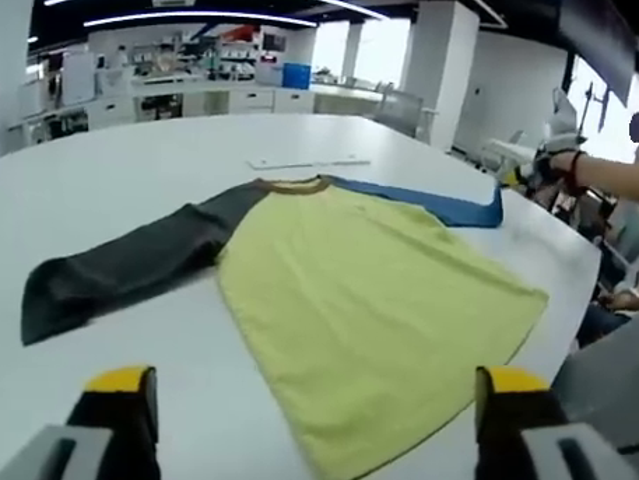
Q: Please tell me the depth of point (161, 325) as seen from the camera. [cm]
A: Estimated at 22.7 cm.
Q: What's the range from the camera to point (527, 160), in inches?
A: The camera is 71.0 in from point (527, 160).
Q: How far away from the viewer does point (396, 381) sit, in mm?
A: 216 mm or so.
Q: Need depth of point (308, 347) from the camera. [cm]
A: Roughly 23.5 cm.
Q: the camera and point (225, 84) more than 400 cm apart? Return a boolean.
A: false
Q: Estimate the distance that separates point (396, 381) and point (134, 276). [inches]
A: That's roughly 10.4 in.
